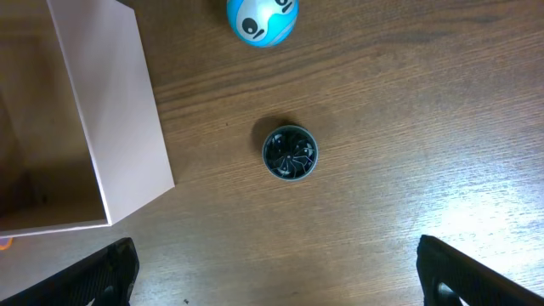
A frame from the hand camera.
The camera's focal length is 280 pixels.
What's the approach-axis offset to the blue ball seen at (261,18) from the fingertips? 16.1 centimetres
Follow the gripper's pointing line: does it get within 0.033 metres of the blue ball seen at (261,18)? no
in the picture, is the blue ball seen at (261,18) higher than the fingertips yes
